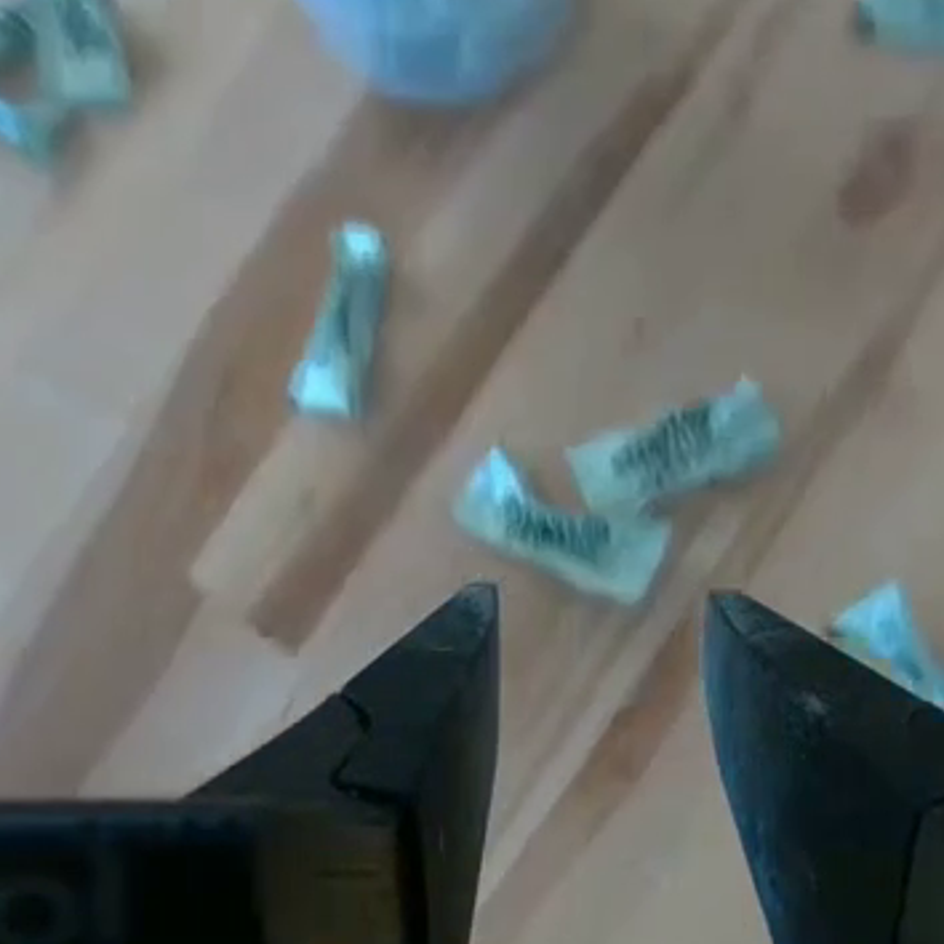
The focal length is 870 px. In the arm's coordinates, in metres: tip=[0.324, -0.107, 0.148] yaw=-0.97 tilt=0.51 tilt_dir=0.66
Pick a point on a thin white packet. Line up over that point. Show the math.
Thin white packet: pixel (601, 553)
Where the gripper would land: (585, 632)
Error right in the picture ~ 0.005 m
Error up in the picture ~ 0.023 m
Picture right, in the arm's axes = (cos(yaw), sin(yaw)) = (cos(-0.97), sin(-0.97)) = (0.565, -0.825)
Picture up, in the arm's axes = (-sin(yaw), cos(yaw)) = (0.825, 0.565)
Move = error right * picture right + error up * picture up = 0.005 * (0.565, -0.825) + 0.023 * (0.825, 0.565) = (0.022, 0.009) m
New position = tip + move = (0.324, -0.107) + (0.022, 0.009) = (0.346, -0.098) m
Length of the move = sqrt(0.022**2 + 0.009**2) = 0.024 m
Lined up to begin with (within 0.02 m)? 0.024 >= 0.02, so no
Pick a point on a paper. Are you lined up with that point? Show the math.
Paper: pixel (329, 380)
Where the gripper would land: (585, 632)
Error right in the picture ~ -0.078 m
Error up in the picture ~ 0.076 m
Picture right, in the arm's axes = (cos(yaw), sin(yaw)) = (cos(-0.97), sin(-0.97)) = (0.565, -0.825)
Picture up, in the arm's axes = (-sin(yaw), cos(yaw)) = (0.825, 0.565)
Move = error right * picture right + error up * picture up = -0.078 * (0.565, -0.825) + 0.076 * (0.825, 0.565) = (0.019, 0.107) m
New position = tip + move = (0.324, -0.107) + (0.019, 0.107) = (0.343, 0.000) m
Length of the move = sqrt(0.019**2 + 0.107**2) = 0.109 m
Lined up (within 0.02 m)? 0.109 >= 0.02, so no
